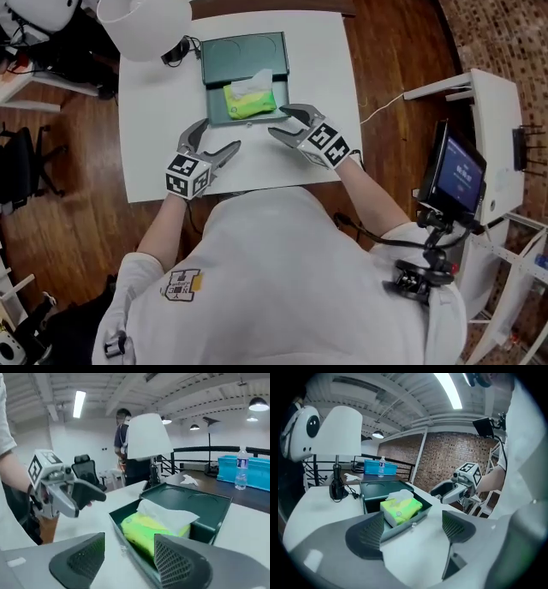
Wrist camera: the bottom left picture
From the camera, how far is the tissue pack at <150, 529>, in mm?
173mm
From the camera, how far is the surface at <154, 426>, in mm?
365mm
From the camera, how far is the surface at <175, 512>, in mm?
187mm
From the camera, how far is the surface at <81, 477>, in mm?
1874mm
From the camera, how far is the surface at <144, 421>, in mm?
362mm
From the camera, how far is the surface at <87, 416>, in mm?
3126mm
